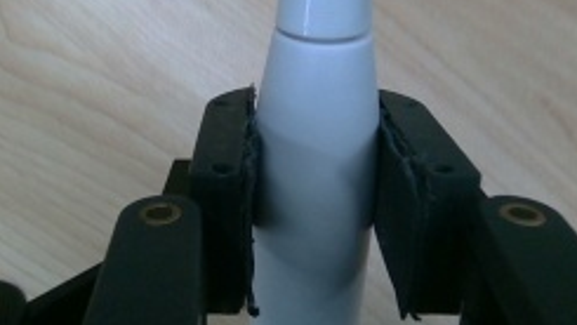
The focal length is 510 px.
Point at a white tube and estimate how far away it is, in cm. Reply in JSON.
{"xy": [319, 102], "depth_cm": 8.3}
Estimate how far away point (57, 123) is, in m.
0.20
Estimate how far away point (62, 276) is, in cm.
19.1
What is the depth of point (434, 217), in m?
0.07
